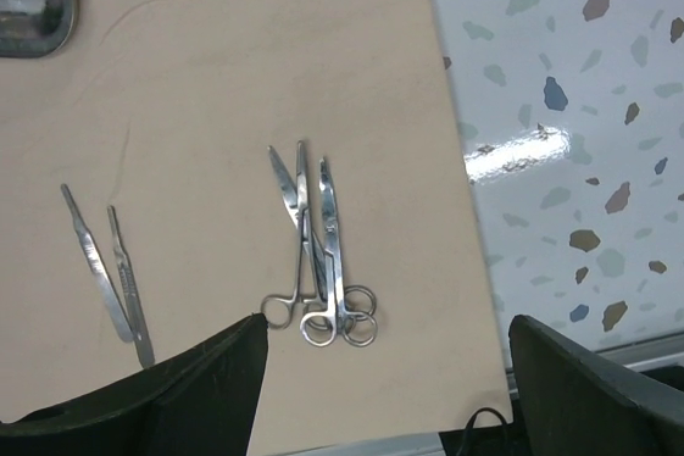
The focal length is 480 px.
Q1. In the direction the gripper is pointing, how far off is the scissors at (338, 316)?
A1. The forward distance from the fingertips along the approach axis to the scissors at (338, 316) is 0.116 metres.

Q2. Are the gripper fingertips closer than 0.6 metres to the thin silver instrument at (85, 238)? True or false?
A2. True

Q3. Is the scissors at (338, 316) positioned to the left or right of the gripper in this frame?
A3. Relative to my fingers, the scissors at (338, 316) are on my left.

